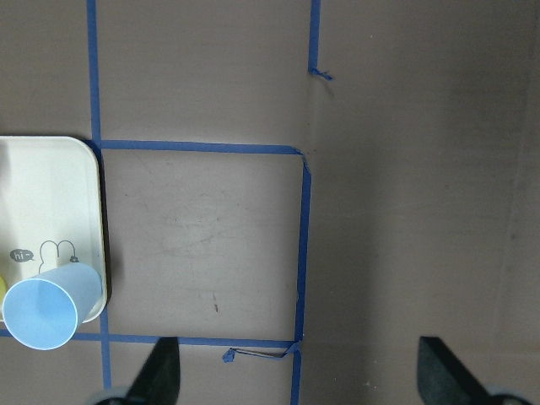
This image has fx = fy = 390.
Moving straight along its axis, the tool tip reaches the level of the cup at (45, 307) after 269 millimeters.
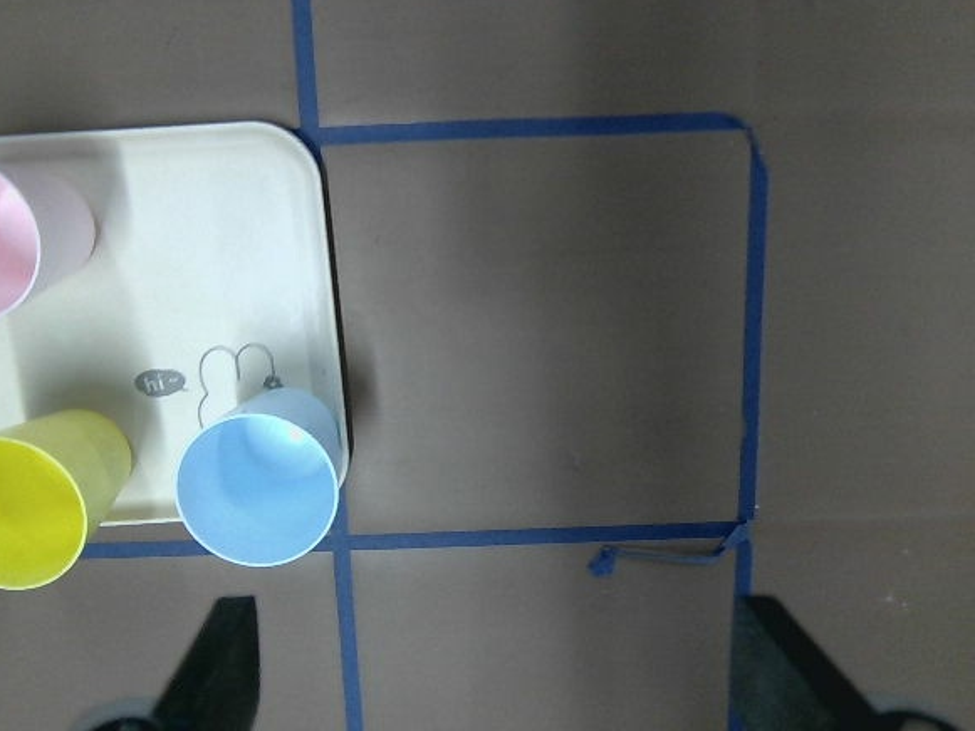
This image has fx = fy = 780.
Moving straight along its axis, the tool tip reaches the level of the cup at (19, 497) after 247 millimeters.
